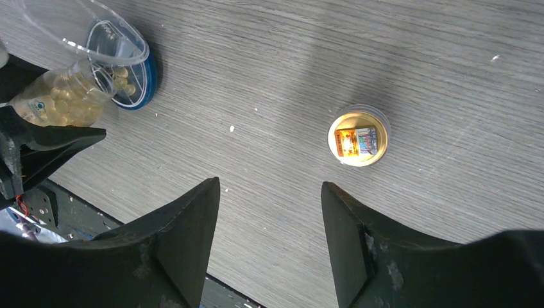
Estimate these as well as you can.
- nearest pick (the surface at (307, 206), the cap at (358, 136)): the cap at (358, 136)
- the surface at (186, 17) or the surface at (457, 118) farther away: the surface at (186, 17)
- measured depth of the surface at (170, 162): 0.27 metres
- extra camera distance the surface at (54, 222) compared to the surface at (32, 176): 0.21 metres
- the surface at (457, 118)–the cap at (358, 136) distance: 0.06 metres
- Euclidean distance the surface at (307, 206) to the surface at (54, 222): 0.41 metres
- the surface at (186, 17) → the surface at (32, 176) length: 0.17 metres
